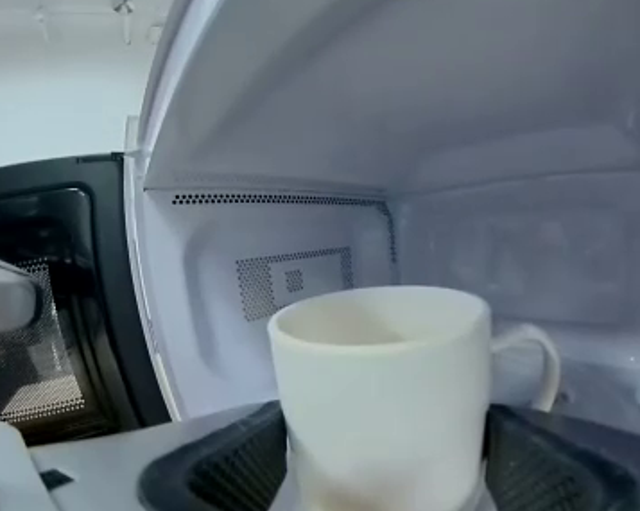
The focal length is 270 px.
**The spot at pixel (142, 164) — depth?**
approx. 16.3 cm

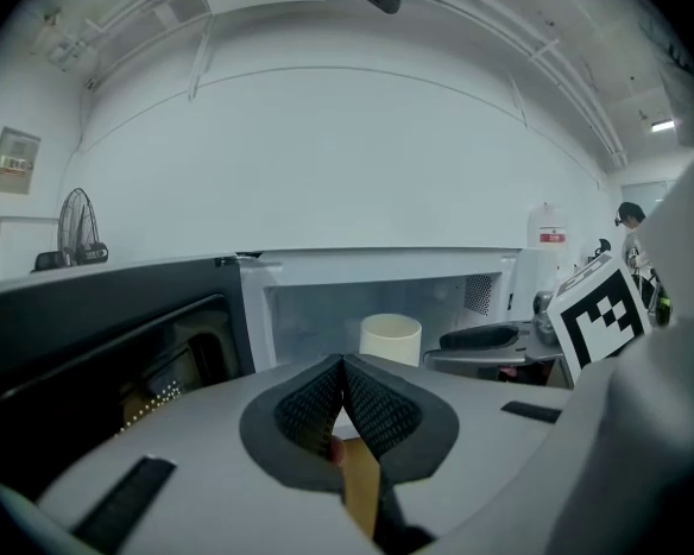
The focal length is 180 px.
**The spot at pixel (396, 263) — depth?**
approx. 15.6 cm

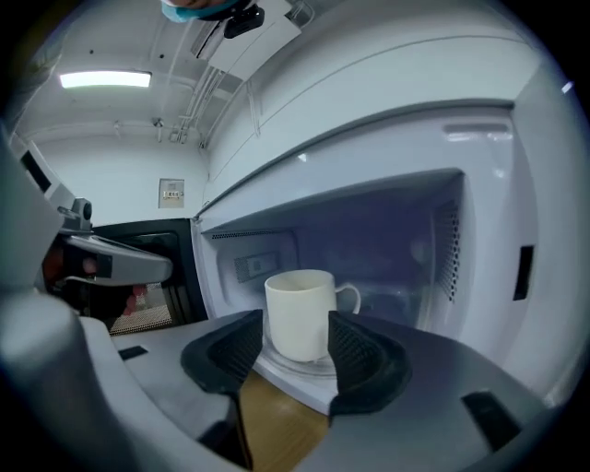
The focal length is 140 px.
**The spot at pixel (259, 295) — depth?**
approx. 31.6 cm

